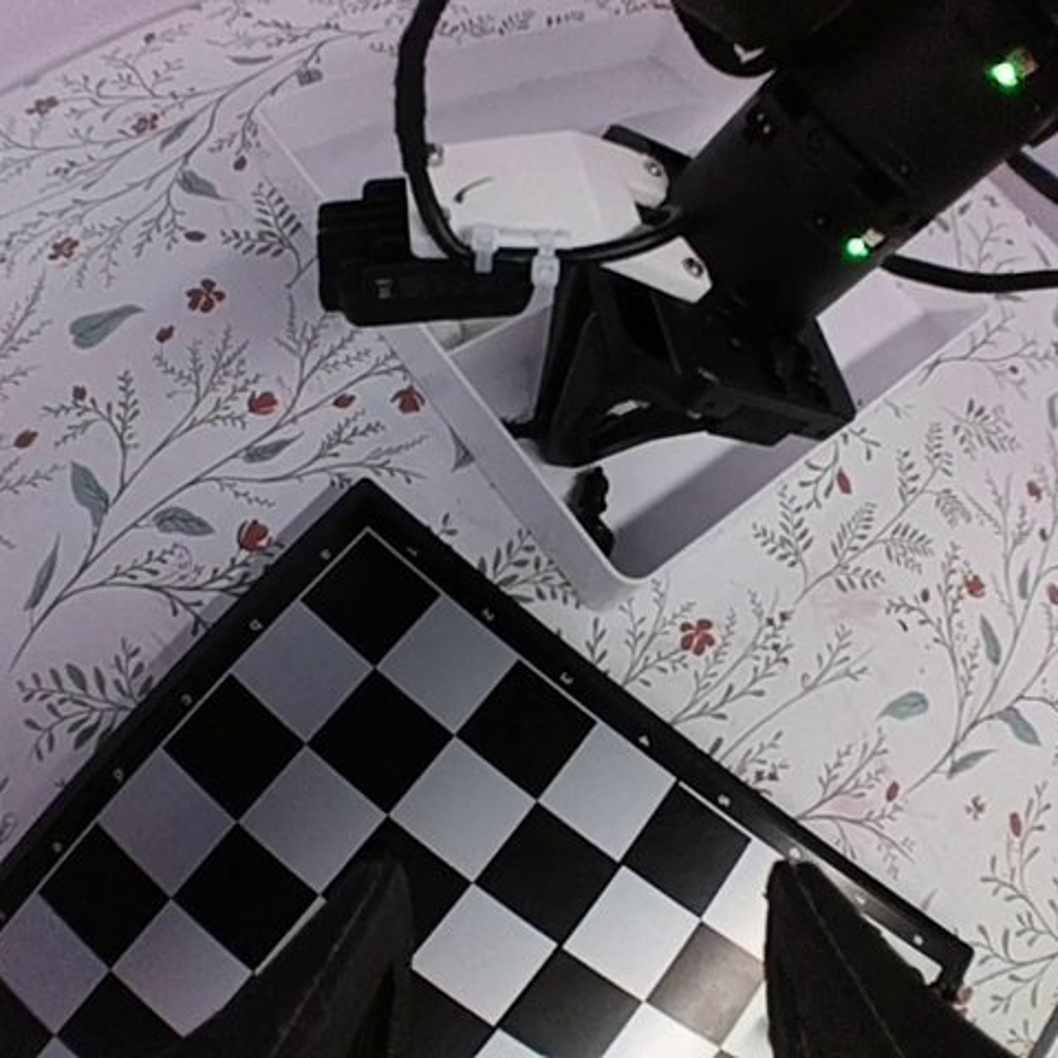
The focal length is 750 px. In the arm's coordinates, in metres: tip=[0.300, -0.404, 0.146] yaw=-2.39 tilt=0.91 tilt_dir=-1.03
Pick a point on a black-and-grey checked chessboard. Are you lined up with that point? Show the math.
Black-and-grey checked chessboard: at (375, 706)
Where the gripper would land if lowered vertically: (479, 871)
Error right in the picture ≈ -0.033 m
Error up in the picture ≈ 0.047 m
Picture right, in the arm's axes = (cos(yaw), sin(yaw)) = (cos(-2.39), sin(-2.39)) = (-0.731, -0.683)
Picture up, in the arm's axes = (-sin(yaw), cos(yaw)) = (0.683, -0.731)
Move = error right × picture right + error up × picture up = -0.033 × (-0.731, -0.683) + 0.047 × (0.683, -0.731) = (0.056, -0.012) m
Target = tip + move = (0.300, -0.404) + (0.056, -0.012) = (0.356, -0.416) m
Distance to move = √(0.056² + (-0.012)²) = 0.057 m
Lined up (within 0.02 m)? 0.057 ≥ 0.02, so no
